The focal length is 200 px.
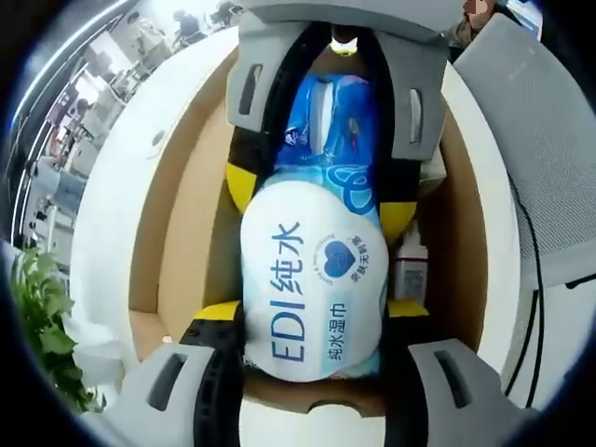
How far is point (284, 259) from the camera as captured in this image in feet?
0.302

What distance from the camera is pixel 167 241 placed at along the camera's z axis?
0.615 feet

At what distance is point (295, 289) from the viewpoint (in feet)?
0.289

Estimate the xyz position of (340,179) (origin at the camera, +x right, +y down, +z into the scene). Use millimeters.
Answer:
(18, -20, 104)

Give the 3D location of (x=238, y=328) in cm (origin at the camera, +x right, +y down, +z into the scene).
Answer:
(-3.2, 5.2, 7.7)

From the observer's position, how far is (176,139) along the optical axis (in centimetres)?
21.1

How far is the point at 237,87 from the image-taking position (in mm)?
78

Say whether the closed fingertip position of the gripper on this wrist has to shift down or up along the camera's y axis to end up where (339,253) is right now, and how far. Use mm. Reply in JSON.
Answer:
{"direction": "up", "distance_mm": 33}

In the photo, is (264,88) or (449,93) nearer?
(264,88)

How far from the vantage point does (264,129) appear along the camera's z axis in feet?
0.289

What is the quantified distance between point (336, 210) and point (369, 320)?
0.185 feet

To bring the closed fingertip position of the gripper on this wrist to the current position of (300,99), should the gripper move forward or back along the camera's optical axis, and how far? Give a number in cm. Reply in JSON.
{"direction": "forward", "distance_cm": 3.8}

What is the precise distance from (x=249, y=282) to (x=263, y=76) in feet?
0.335

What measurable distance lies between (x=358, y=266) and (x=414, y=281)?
75 mm

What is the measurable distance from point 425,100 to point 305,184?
7.1 cm

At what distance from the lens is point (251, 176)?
0.102m

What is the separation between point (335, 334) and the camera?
3.19 inches

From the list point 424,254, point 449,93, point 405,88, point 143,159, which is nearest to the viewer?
point 405,88

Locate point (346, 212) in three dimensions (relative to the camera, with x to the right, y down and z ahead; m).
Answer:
(0.019, -0.002, 0.094)

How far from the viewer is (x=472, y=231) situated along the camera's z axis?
0.086 metres

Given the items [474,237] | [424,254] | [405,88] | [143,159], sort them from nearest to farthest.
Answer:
[405,88], [474,237], [424,254], [143,159]

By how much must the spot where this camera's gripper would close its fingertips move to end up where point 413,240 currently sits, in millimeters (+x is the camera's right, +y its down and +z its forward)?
(87, -31, 15)

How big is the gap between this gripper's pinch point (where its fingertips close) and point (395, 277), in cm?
7.1

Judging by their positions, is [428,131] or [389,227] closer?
[428,131]

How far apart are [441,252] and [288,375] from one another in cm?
13.0

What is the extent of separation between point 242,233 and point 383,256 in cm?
7.3

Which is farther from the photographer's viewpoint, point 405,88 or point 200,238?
point 200,238
